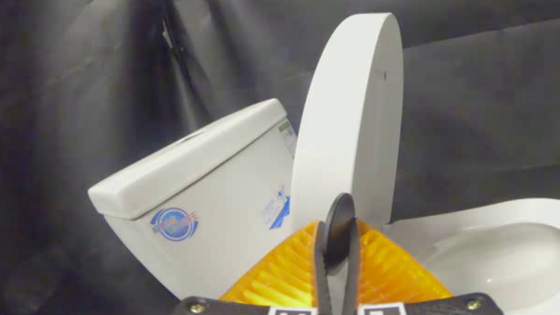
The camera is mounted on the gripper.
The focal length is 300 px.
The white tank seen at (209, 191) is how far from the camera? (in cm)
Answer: 33.7 centimetres
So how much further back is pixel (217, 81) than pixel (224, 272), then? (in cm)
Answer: 42.3 centimetres
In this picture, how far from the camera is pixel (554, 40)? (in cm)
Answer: 38.4 centimetres
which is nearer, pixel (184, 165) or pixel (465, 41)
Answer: Pixel (184, 165)
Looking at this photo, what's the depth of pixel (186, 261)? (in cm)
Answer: 29.9 centimetres
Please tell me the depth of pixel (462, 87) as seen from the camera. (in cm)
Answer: 55.2 centimetres
